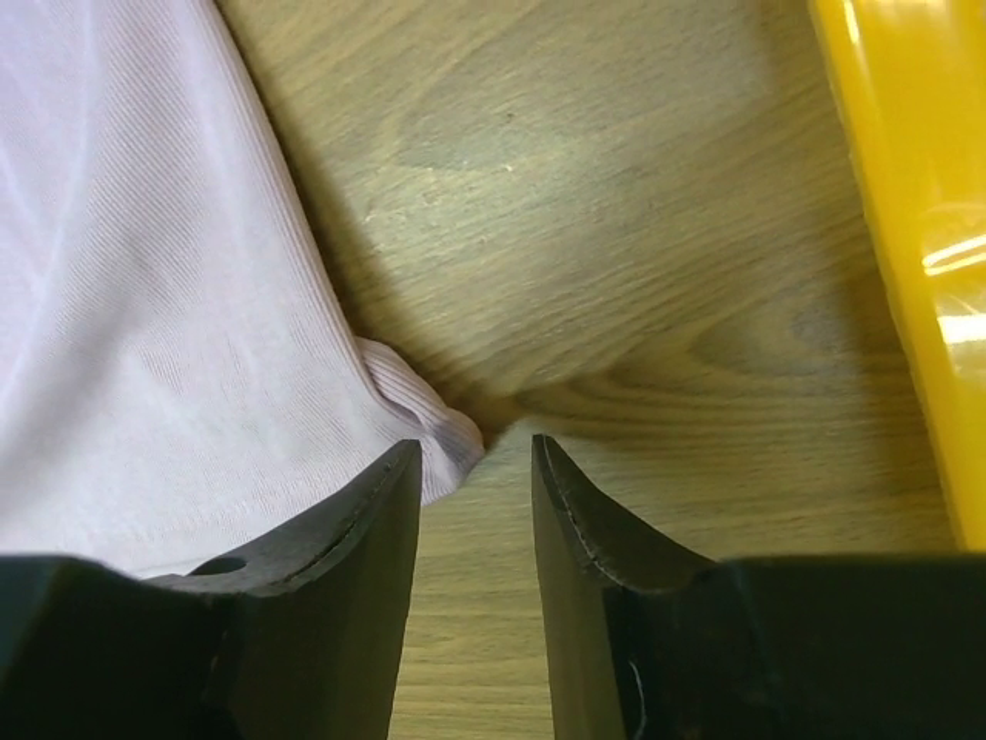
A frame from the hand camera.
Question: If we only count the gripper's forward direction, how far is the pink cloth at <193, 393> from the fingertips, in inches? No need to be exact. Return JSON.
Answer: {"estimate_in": 2}

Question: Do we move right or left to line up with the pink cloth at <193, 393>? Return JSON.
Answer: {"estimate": "left"}

